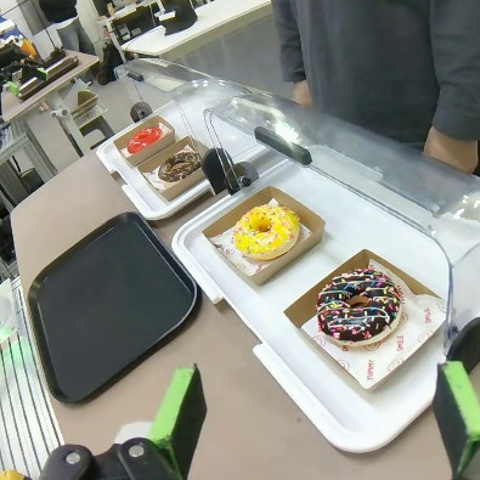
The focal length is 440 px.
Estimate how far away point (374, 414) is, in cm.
40.1
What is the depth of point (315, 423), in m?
0.389
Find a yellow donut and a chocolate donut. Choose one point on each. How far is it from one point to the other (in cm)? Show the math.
Yellow donut: at (267, 230), depth ≈ 60.4 cm
Chocolate donut: at (359, 305), depth ≈ 45.6 cm
Gap across the image ≈ 13.5 cm
Depth gap = 60.4 - 45.6 = 14.8 cm
Straight-line distance = √(gap across the image² + depth gap²) = √(13.5² + 14.8²) = 20.0 cm
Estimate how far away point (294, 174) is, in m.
0.719
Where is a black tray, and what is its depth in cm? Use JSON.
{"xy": [116, 295], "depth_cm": 63.6}
